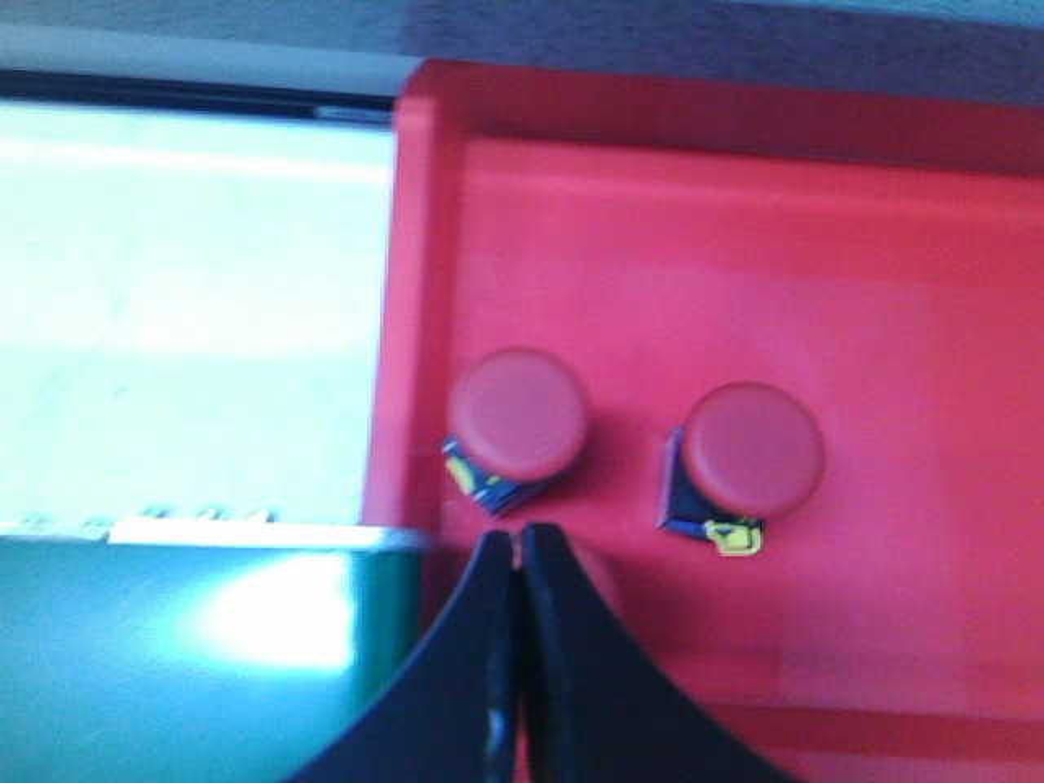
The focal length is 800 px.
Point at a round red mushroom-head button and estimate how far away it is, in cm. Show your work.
Location: (752, 441)
Edges: (682, 437), (823, 461)
Size in pixels = √((823 - 682)² + (461 - 437)²) = 143 px
True size ≈ 3.8 cm
Depth = focal length × true size / size in pixels = 800 × 3.8 / 143 = 21.3 cm
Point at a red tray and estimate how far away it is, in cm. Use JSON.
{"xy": [687, 237], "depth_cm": 32.1}
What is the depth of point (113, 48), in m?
0.300
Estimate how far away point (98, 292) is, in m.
0.303
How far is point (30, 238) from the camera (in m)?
0.308
